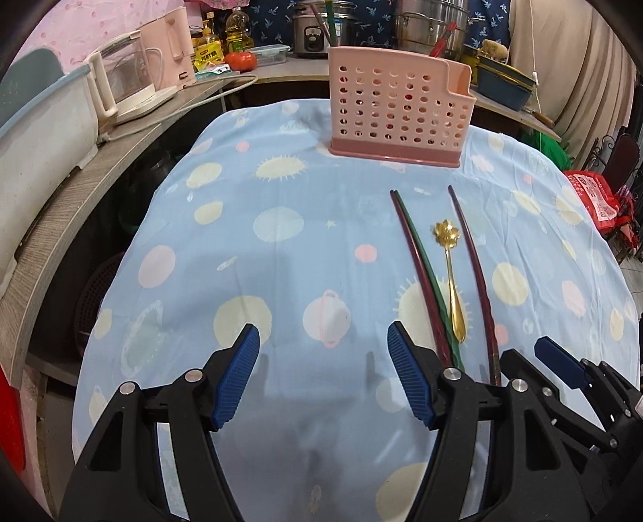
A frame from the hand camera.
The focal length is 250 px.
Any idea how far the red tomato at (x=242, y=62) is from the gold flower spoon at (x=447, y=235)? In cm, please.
Roughly 78.5 centimeters.

